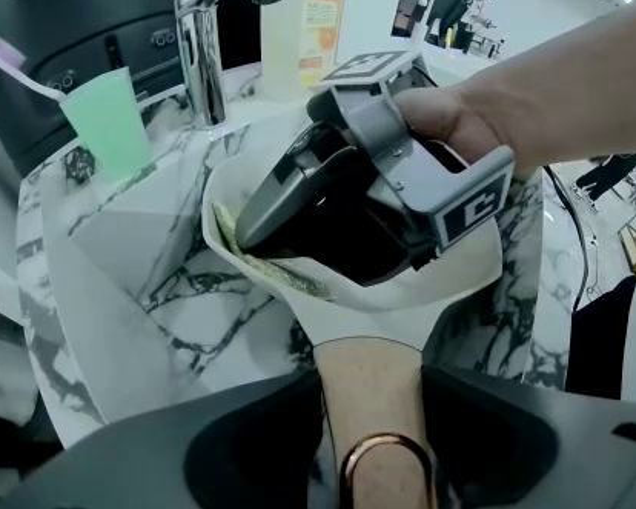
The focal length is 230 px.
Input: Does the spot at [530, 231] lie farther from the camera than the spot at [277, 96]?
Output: No
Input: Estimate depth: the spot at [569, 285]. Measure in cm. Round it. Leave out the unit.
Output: 10
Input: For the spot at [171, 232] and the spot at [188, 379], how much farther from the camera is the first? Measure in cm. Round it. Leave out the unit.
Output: 4
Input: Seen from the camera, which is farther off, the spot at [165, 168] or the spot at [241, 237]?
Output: spot at [165, 168]
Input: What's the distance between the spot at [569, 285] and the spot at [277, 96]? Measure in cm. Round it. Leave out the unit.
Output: 39
